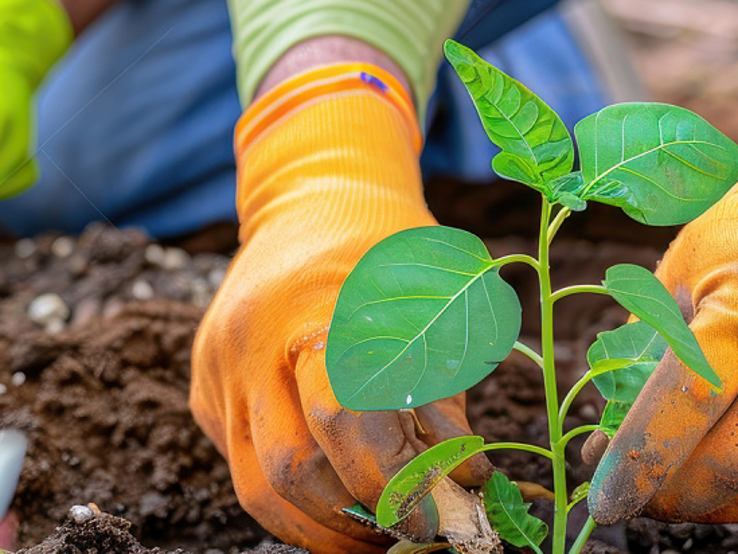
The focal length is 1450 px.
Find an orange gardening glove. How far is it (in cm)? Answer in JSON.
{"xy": [291, 301], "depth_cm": 59.3}
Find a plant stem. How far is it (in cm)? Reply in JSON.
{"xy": [553, 401], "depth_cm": 49.3}
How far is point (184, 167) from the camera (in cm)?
106.4
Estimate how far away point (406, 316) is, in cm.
45.1
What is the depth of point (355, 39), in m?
0.721
